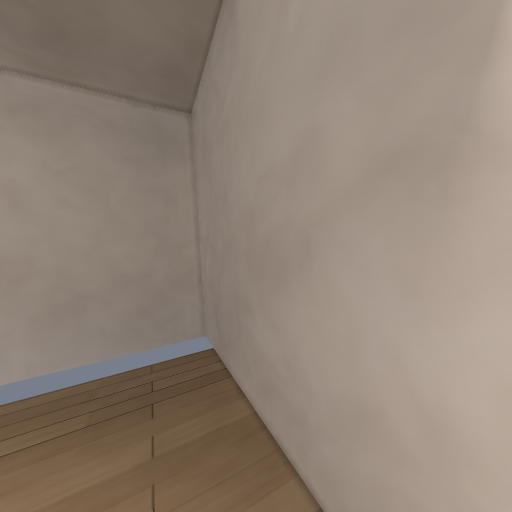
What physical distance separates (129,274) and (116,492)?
5.459 feet

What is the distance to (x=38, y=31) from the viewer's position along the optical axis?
1.467 meters

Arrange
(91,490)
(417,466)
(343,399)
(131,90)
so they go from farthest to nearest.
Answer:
(131,90), (91,490), (343,399), (417,466)

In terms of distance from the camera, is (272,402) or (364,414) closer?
(364,414)

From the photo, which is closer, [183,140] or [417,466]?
[417,466]

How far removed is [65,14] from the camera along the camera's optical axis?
1375 millimetres

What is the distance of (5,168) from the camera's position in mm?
1741

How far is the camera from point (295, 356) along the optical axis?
88.7 cm

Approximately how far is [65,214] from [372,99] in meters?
2.490

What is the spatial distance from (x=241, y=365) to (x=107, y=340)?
149.9cm

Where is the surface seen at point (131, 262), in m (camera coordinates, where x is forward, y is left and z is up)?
(2.154, 1.300, -0.068)

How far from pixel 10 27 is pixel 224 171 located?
1.758 metres

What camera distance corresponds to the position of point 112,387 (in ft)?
5.305

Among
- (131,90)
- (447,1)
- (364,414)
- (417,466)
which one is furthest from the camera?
(131,90)

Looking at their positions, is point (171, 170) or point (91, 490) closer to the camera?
point (91, 490)

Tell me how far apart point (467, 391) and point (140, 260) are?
243.5 cm

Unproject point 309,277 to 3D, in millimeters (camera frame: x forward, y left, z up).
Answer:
(775, -201, -81)

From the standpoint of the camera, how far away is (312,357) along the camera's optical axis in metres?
0.789

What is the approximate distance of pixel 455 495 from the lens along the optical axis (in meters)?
0.423

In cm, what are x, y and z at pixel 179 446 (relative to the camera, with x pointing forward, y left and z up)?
(108.8, 40.3, -100.5)

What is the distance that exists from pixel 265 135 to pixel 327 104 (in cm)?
39.7

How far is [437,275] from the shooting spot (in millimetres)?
426

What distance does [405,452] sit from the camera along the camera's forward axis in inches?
19.92
